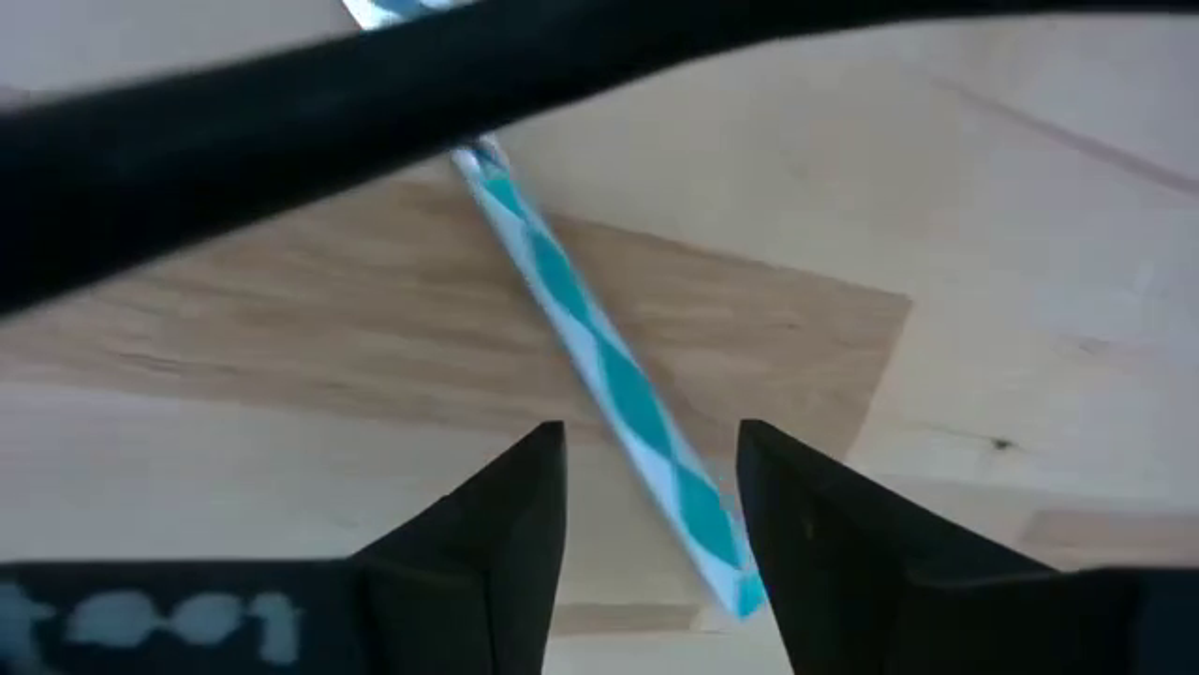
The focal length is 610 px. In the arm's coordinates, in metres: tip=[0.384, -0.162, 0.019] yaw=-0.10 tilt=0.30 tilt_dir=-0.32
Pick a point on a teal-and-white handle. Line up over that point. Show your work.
Teal-and-white handle: pixel (600, 366)
Spot straight below the gripper: (631, 407)
Error right in the picture ~ -0.007 m
Error up in the picture ~ 0.009 m
Picture right, in the arm's axes = (cos(yaw), sin(yaw)) = (cos(-0.10), sin(-0.10)) = (0.995, -0.100)
Picture up, in the arm's axes = (-sin(yaw), cos(yaw)) = (0.100, 0.995)
Move = error right * picture right + error up * picture up = -0.007 * (0.995, -0.100) + 0.009 * (0.100, 0.995) = (-0.006, 0.010) m
New position = tip + move = (0.384, -0.162) + (-0.006, 0.010) = (0.378, -0.152) m
Distance to move = sqrt((-0.006)**2 + 0.010**2) = 0.012 m
Lined up to begin with (within 0.02 m)? 0.012 < 0.02, so yes
